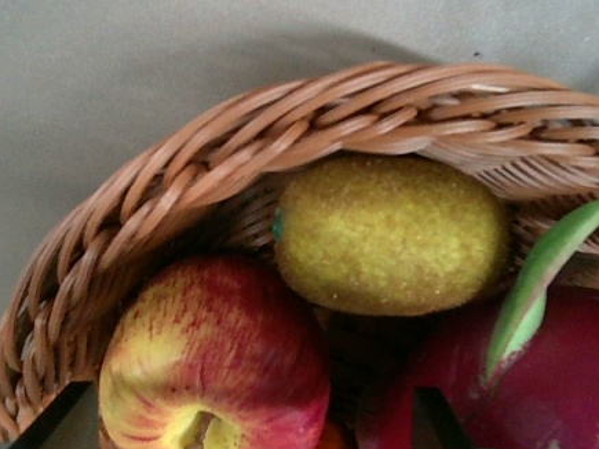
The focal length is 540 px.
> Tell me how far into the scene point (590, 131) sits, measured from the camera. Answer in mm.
128 mm
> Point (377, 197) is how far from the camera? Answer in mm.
136 mm
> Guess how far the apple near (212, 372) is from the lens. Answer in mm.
142 mm
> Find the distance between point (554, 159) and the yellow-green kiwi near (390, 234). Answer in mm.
44 mm
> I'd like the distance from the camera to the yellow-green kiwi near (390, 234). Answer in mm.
135 mm
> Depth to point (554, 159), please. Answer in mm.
131 mm
